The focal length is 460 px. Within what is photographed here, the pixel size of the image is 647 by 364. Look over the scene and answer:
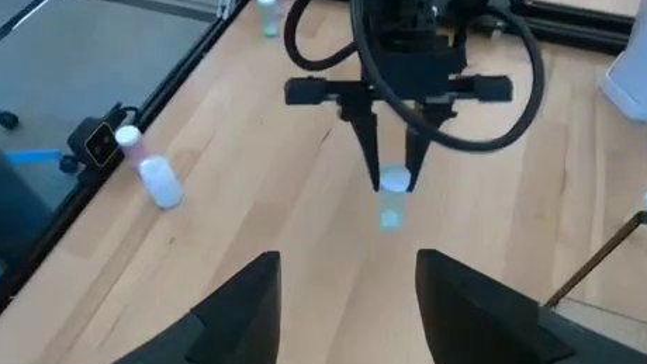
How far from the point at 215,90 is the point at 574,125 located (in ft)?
1.584

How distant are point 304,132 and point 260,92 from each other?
10.1 centimetres

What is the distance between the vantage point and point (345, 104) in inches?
14.53

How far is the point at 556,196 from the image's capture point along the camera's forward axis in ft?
1.763

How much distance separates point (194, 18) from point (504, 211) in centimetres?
201.1

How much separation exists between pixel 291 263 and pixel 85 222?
24.9 centimetres

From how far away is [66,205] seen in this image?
533 millimetres

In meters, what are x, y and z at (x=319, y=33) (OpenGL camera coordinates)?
(-0.006, 0.233, -0.729)

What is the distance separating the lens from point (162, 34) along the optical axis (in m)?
2.108

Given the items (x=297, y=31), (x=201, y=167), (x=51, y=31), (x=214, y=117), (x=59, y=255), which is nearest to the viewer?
(x=59, y=255)

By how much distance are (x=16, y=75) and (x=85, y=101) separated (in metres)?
0.403

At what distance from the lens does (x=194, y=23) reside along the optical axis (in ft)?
7.069

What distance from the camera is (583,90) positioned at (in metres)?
0.641

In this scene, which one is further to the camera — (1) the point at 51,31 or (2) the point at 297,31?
(1) the point at 51,31

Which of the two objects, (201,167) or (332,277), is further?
(201,167)

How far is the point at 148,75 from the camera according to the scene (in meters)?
1.937

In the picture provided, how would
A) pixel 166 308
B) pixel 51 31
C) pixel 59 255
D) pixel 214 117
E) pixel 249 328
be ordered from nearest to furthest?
pixel 249 328
pixel 166 308
pixel 59 255
pixel 214 117
pixel 51 31

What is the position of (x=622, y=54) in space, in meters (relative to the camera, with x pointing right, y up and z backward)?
(0.392, 0.167, -0.615)

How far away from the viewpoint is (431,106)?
1.216ft

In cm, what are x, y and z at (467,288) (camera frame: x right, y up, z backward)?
(2.7, -2.0, -8.7)

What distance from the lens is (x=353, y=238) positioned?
0.507 metres

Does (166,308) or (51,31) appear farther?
(51,31)

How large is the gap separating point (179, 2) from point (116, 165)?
195.4 cm
